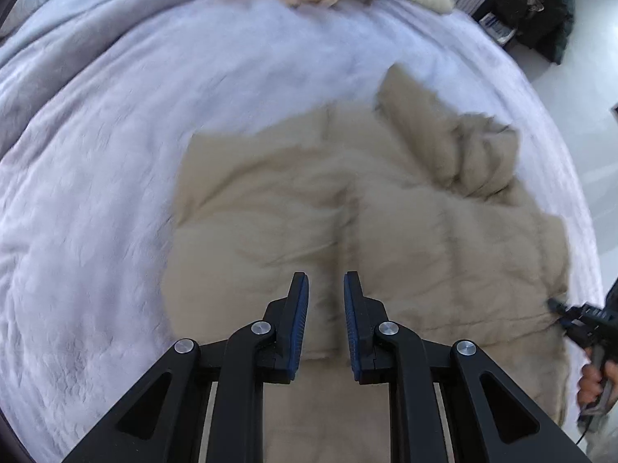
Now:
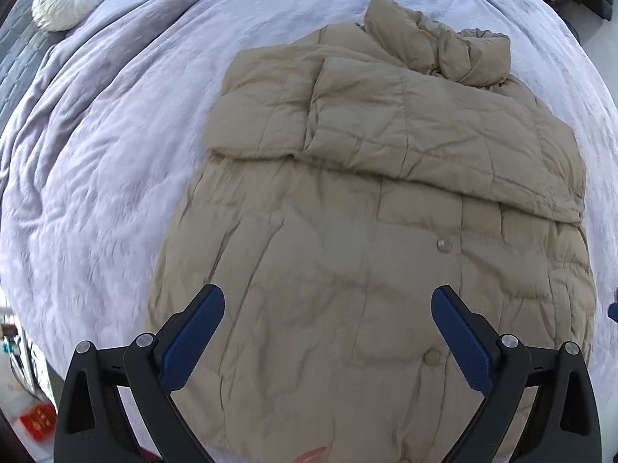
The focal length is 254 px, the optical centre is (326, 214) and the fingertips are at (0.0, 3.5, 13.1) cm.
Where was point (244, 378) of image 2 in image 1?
out of view
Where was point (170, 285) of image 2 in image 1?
out of view
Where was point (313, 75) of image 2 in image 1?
[333, 204]
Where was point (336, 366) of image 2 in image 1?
out of view
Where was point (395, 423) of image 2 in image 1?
out of view
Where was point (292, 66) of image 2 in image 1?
[297, 188]
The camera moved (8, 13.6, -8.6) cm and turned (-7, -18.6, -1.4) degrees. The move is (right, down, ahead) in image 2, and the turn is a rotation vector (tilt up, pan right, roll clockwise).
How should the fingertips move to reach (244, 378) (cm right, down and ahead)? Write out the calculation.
Match in image 1: out of view, so can't triangulate
Estimated depth ≈ 16.1 cm
Right of the camera ≈ -6.4 cm
Down from the camera ≈ 12.9 cm
Offset = (right, down, depth) - fingertips = (-6.4, 12.9, 16.1) - (0.0, 3.5, 13.1) = (-6.4, 9.4, 3.0) cm
Between the fingers? no
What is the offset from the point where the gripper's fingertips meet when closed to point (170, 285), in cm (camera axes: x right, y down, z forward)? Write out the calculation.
Match in image 1: out of view, so can't triangulate
Estimated depth ≈ 20.2 cm
Right of the camera ≈ -14.8 cm
Down from the camera ≈ 6.8 cm
Offset = (right, down, depth) - fingertips = (-14.8, 6.8, 20.2) - (0.0, 3.5, 13.1) = (-14.8, 3.3, 7.1) cm
Between the fingers? no
